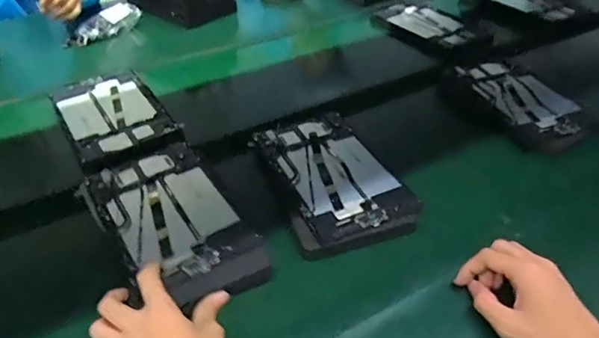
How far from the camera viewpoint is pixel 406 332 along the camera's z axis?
1.527ft

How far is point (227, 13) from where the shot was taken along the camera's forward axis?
3.640 ft

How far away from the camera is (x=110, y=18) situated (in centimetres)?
101.1

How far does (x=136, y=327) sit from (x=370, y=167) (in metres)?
0.37

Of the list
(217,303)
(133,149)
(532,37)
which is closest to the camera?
(217,303)

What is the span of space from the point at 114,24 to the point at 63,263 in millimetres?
653

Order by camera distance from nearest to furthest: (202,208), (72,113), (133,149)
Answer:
(202,208)
(133,149)
(72,113)

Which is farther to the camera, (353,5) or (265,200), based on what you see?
(353,5)

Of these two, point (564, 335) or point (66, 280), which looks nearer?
point (564, 335)

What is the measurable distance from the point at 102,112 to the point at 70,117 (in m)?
0.05

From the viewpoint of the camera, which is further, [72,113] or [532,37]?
[532,37]

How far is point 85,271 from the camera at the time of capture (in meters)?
0.52

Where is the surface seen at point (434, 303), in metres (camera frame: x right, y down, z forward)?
(0.140, 0.140, 0.482)

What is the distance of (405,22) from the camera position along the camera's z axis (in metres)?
1.03

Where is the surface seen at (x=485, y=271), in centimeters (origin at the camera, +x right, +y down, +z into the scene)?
(20.1, 11.1, 50.0)

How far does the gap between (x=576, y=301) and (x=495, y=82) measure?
467 mm

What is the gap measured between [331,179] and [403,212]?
10.7cm

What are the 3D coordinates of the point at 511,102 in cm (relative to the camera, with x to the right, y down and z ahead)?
(35.3, -11.1, 77.2)

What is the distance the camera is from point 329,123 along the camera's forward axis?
2.383 feet

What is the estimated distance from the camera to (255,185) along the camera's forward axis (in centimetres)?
62.7

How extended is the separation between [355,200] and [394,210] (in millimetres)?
52

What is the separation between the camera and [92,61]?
40.01 inches

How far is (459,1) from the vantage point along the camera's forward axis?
108.6 centimetres
